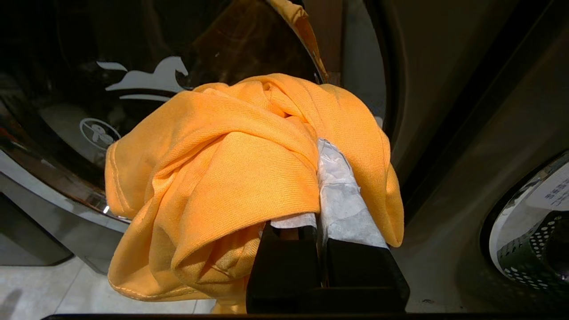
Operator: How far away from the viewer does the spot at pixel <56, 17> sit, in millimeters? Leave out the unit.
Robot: 255
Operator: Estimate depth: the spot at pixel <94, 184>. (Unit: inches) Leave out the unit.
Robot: 17.1
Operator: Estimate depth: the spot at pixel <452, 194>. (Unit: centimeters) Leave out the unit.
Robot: 39.5
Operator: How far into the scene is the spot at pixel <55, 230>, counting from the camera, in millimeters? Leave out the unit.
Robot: 558
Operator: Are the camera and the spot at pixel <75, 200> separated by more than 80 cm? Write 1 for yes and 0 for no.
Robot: 0
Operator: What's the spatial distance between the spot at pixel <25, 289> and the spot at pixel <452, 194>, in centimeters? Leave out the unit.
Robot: 98.9
